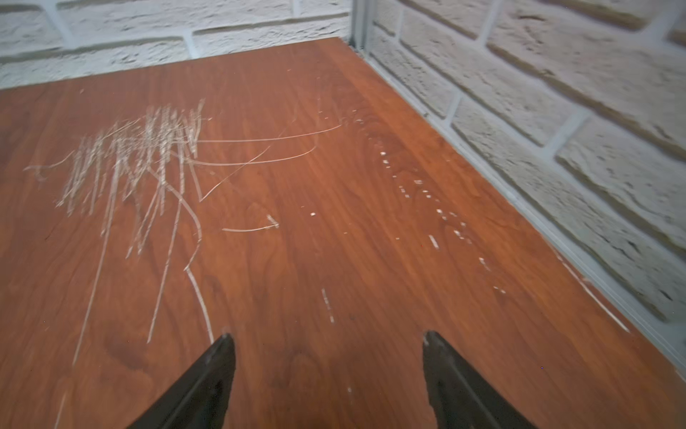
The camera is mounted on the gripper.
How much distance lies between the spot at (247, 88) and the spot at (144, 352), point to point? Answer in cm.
28.6
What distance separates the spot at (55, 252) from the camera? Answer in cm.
17.7
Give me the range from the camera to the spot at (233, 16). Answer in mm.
363
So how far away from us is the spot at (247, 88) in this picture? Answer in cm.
31.5
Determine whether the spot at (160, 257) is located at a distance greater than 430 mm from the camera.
no
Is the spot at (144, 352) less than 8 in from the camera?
yes
